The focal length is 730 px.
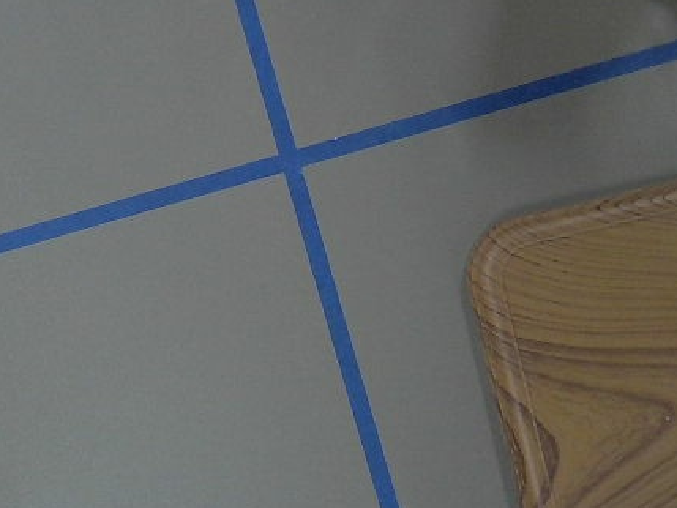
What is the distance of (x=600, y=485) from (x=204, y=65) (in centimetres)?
31.2

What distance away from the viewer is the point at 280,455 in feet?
1.351

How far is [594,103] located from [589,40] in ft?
0.114

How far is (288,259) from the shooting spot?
40.6 centimetres

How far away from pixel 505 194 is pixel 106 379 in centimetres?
24.4

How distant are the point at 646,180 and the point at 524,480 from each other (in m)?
0.176

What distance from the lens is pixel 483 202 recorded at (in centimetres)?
41.2

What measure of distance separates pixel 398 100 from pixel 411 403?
6.60 inches

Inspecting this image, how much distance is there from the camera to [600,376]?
408 mm

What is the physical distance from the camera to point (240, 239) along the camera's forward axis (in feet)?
1.323

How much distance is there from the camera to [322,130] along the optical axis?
1.322ft

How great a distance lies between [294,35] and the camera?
0.399 m

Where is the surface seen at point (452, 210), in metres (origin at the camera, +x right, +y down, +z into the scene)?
(0.062, -0.024, 0.411)

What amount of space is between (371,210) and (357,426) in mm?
120

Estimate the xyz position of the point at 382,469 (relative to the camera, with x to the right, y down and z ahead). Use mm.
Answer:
(24, 119, 416)

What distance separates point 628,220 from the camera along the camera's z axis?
1.327 feet

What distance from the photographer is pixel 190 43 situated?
0.394 m

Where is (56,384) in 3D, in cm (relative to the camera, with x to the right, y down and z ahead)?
(-15.7, 7.3, 40.1)
